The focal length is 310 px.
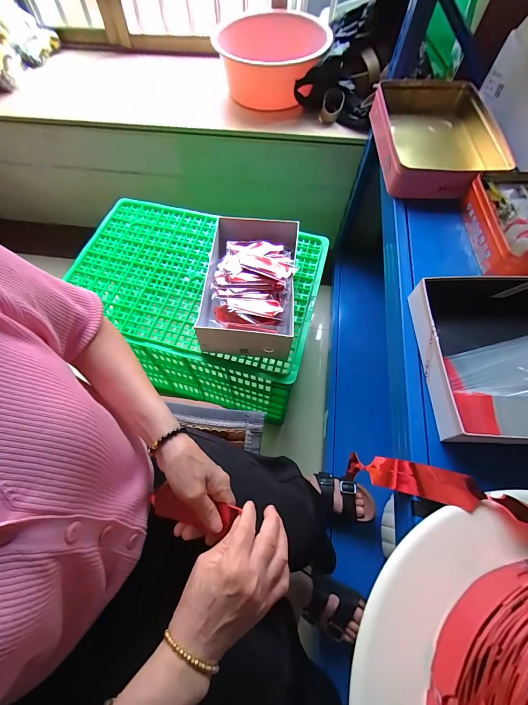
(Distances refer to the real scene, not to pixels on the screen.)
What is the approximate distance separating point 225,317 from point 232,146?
27.59 inches

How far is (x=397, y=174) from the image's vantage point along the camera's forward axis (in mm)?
534

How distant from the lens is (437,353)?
1.338 feet

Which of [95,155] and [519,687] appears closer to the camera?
[519,687]

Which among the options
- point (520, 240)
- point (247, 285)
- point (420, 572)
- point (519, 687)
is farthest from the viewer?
point (247, 285)

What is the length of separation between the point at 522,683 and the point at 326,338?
1.079 metres

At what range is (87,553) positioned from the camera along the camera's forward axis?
23.5 centimetres

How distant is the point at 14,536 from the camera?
181 millimetres

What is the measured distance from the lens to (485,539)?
0.330 meters

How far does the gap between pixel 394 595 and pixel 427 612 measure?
30 mm

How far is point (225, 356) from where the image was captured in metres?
0.705

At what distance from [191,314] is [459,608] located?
673mm

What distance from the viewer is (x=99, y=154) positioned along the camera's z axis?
44.29 inches

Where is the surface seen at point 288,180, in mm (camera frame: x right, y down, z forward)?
(85, -644, 1134)

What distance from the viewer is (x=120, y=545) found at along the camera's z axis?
0.289m

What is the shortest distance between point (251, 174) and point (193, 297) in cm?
63.1

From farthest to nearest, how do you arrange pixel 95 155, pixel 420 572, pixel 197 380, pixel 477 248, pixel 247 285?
pixel 95 155, pixel 197 380, pixel 247 285, pixel 477 248, pixel 420 572

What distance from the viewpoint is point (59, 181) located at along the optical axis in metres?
1.262

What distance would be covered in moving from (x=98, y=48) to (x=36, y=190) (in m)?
0.654

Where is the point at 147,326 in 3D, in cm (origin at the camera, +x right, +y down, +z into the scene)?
(-29.1, -6.5, 73.7)

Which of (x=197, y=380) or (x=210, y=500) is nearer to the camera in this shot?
(x=210, y=500)

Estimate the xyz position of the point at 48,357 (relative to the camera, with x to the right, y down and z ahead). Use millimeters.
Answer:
(-175, 3, 236)

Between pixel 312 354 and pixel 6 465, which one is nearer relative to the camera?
pixel 6 465
